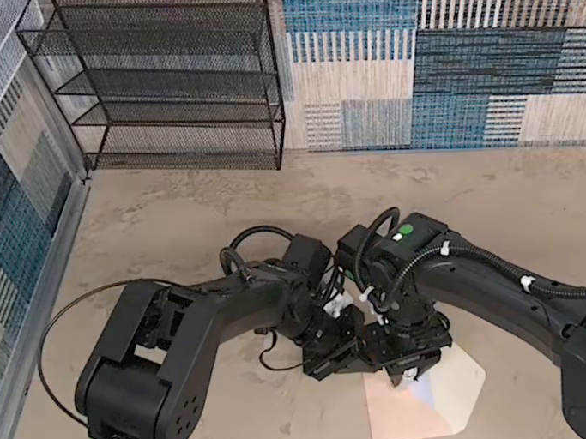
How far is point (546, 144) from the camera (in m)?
1.27
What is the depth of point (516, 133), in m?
1.25
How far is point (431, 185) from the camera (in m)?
1.18
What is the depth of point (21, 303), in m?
1.07
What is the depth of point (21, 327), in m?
1.06
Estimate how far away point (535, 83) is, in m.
1.16
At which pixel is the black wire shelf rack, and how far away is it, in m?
(147, 70), 1.114 m
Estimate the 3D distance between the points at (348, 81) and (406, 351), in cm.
53.7
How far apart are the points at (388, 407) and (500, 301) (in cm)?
37.7
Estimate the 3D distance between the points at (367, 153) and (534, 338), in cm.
72.2
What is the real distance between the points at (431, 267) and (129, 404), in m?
0.30
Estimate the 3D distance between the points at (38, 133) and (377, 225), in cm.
70.5
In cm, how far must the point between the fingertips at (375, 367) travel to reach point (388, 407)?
6.2
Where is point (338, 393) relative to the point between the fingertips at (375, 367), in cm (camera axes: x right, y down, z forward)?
-5.3, 3.5, -1.3
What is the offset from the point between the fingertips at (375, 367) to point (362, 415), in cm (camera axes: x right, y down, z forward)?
-1.8, 6.0, -3.4
